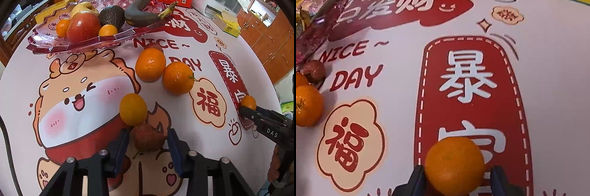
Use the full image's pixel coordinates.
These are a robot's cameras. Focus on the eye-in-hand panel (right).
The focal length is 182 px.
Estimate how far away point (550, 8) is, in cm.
25.1
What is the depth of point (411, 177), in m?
0.101
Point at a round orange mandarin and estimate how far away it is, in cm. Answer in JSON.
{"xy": [454, 166], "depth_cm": 10.1}
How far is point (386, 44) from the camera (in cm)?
20.5
